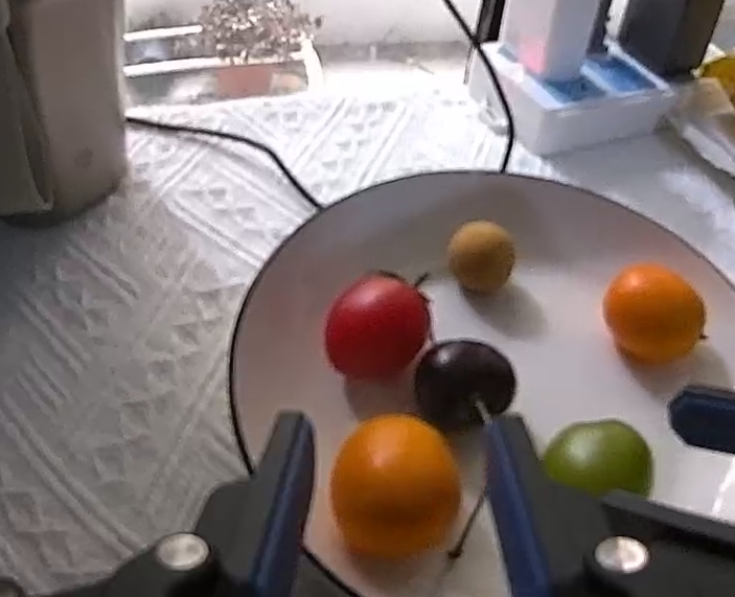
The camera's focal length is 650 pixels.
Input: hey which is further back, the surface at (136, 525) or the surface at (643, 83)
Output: The more distant is the surface at (643, 83).
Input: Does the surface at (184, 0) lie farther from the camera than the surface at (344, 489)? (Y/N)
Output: Y
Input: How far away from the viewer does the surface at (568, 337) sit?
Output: Somewhere near 21.7 cm.
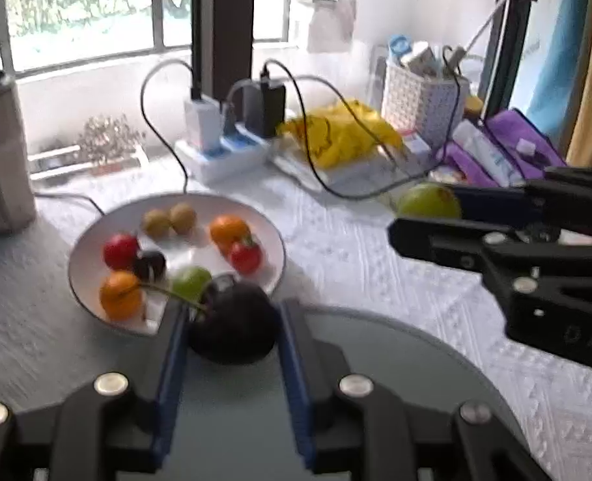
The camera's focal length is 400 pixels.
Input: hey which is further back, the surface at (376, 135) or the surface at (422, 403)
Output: The more distant is the surface at (376, 135).
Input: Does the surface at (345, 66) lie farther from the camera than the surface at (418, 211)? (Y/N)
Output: Y
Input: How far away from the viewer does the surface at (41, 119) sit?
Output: Somewhere near 145.7 cm.
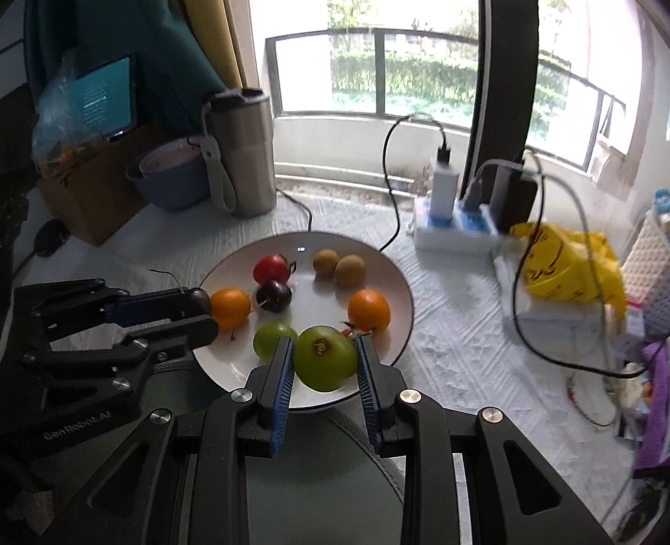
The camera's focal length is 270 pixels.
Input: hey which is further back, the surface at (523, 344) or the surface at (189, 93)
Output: The more distant is the surface at (189, 93).
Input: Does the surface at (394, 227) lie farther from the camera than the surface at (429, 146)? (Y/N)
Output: N
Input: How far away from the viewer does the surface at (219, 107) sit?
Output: Somewhere near 23.8 cm.
